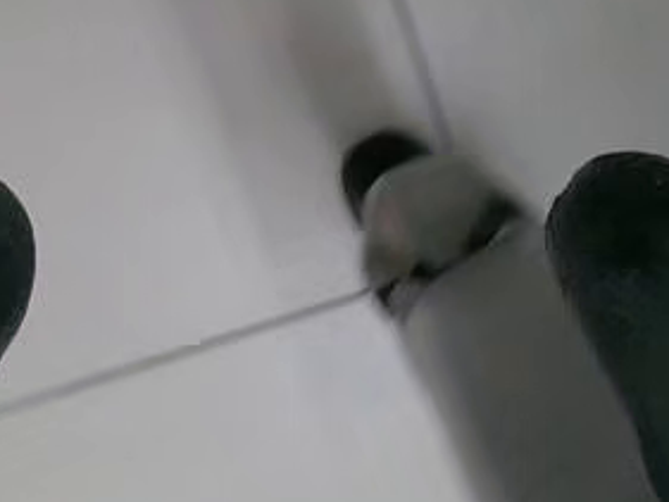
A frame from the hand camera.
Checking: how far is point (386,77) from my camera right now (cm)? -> 60.5 cm.
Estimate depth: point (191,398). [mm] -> 641 mm.
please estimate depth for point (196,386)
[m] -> 0.639 m.
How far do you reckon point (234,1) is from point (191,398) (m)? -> 0.260 m.
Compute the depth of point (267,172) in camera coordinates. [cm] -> 61.1 cm.
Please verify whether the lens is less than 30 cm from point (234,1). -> No.
